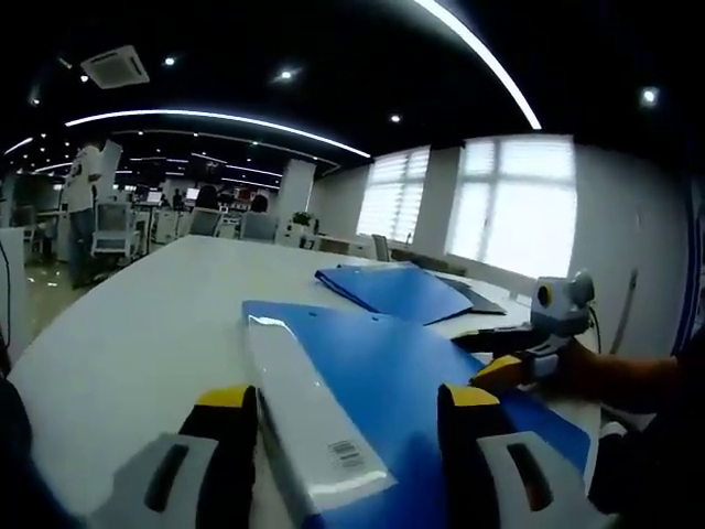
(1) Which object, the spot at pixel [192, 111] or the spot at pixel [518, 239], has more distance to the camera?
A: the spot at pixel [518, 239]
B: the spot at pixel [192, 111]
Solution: B
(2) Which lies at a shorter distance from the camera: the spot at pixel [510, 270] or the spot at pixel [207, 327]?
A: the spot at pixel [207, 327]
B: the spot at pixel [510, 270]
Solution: A
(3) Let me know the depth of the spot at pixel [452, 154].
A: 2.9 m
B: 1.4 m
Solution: A
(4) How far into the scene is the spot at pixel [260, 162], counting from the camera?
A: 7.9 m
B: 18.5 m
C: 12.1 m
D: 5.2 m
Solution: D
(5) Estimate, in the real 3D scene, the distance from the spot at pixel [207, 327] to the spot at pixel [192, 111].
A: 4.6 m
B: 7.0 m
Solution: A
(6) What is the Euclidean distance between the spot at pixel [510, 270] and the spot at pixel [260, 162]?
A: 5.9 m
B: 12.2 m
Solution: A
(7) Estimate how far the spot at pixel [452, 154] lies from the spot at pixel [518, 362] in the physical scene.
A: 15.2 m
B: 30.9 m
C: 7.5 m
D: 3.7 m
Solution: D
